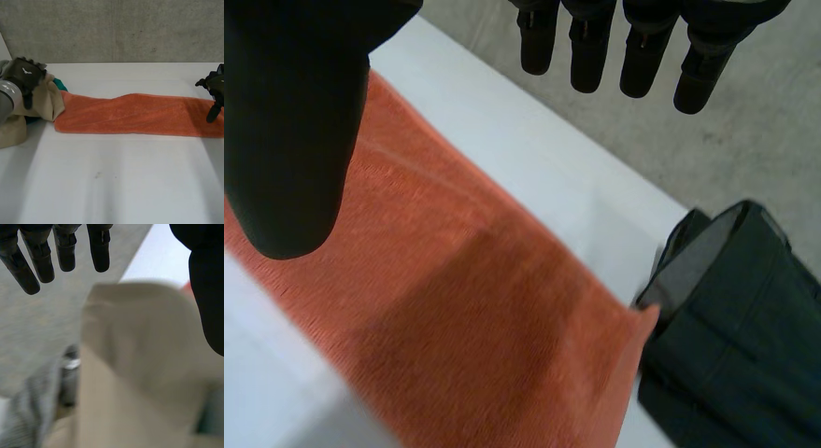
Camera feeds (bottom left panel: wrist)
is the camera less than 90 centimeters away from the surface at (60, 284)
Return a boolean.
True
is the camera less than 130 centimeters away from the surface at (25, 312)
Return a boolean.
True
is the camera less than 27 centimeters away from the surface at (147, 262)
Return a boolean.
False
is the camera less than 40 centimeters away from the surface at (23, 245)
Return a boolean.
False
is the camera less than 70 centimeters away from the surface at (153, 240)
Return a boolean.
True
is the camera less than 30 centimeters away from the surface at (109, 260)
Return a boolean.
False
